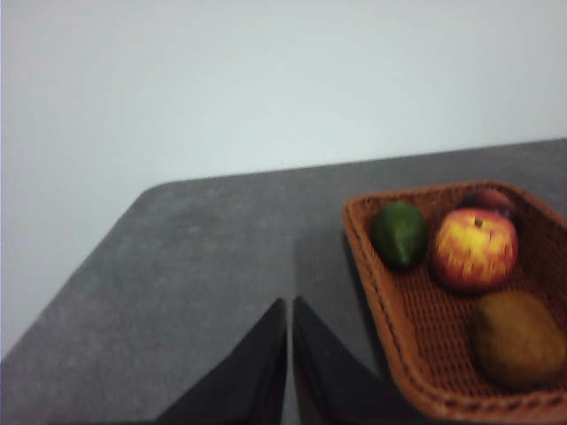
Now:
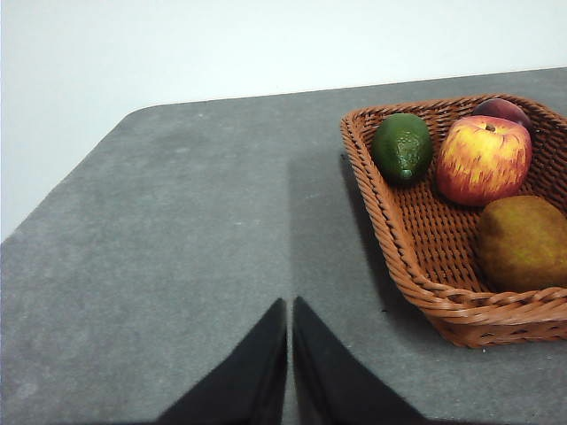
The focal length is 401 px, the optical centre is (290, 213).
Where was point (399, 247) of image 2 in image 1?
[398, 348]
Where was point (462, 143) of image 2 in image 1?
[453, 238]
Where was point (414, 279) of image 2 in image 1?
[413, 382]
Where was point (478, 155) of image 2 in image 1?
[469, 249]
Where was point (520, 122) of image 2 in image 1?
[507, 212]
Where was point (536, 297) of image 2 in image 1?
[524, 402]
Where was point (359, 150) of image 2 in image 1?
[359, 241]
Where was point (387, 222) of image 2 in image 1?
[387, 320]
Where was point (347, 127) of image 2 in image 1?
[348, 215]
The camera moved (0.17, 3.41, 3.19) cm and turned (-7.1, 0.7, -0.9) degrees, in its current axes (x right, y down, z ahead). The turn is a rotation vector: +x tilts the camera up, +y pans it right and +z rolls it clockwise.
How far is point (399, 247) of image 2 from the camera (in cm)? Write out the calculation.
Same point in image 1: (398, 348)
Lens distortion: small
Without the rotation = (398, 348) rotated by (7.1, -0.7, 0.9) degrees = (388, 296)
Parallax in y = 296 − 247 = 49 px
Pixels from centre = 296 − 213 = 83 px
Depth = (focal length × move down − pixels from centre × move ahead) ÷ parallax = (401 × 3.41 − 83 × 3.19) ÷ 49 = (1367.41 − 264.77) ÷ 49 = 1102.64 ÷ 49 = 22.5 cm
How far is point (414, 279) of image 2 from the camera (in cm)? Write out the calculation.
Same point in image 1: (413, 382)
Lens distortion: small
Without the rotation = (413, 382) rotated by (7.1, -0.7, 0.9) degrees = (400, 327)
Parallax in y = 327 − 279 = 48 px
Pixels from centre = 327 − 213 = 114 px
Depth = (focal length × move down − pixels from centre × move ahead) ÷ parallax = (401 × 3.41 − 114 × 3.19) ÷ 48 = (1367.41 − 363.66) ÷ 48 = 1003.75 ÷ 48 = 20.9 cm
